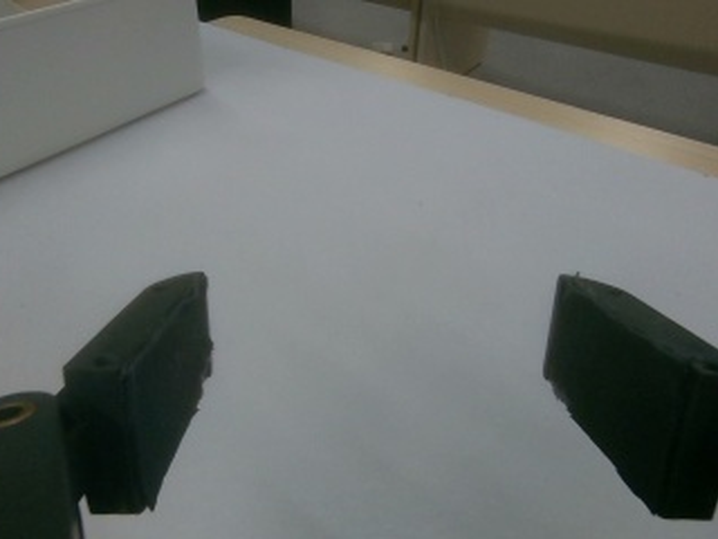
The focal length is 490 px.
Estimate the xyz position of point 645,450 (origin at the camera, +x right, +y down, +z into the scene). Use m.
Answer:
(0.043, 0.027, 0.076)

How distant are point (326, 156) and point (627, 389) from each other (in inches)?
11.73

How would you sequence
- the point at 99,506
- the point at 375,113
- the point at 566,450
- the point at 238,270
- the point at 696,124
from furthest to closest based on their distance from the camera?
1. the point at 696,124
2. the point at 375,113
3. the point at 238,270
4. the point at 566,450
5. the point at 99,506

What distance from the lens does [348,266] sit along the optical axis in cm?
26.8

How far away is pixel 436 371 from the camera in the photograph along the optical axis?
8.69 inches

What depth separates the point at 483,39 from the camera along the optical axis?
2.11 metres

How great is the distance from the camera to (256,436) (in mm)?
195

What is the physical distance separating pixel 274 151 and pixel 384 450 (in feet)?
0.77

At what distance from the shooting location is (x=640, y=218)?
0.994 ft

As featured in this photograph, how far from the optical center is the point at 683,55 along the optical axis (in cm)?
133.0

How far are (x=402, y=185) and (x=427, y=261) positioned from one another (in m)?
0.07

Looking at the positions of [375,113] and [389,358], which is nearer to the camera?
[389,358]

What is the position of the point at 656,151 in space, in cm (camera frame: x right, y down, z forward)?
(23.7, -9.4, 40.2)

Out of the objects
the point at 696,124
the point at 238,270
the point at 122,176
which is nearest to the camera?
the point at 238,270

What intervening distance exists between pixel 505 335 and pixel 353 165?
0.17m

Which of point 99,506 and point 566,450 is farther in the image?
point 566,450

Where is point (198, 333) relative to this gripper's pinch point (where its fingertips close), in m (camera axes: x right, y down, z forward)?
(-0.032, 0.005, -0.024)

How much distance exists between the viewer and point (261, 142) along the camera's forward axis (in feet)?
1.19

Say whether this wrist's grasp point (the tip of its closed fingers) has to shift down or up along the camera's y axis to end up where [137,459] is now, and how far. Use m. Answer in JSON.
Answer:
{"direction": "down", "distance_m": 0.020}

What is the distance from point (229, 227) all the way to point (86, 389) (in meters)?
0.23

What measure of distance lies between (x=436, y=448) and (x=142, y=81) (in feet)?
1.10

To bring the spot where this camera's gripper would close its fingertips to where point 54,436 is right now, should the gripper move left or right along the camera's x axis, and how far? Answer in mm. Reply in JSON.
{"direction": "left", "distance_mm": 39}

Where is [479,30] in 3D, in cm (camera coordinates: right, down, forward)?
(49.2, -98.8, 203.5)

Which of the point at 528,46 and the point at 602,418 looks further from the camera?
the point at 528,46

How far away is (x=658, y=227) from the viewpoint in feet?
0.97

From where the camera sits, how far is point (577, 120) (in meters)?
0.44

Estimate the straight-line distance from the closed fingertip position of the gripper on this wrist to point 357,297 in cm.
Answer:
14.0
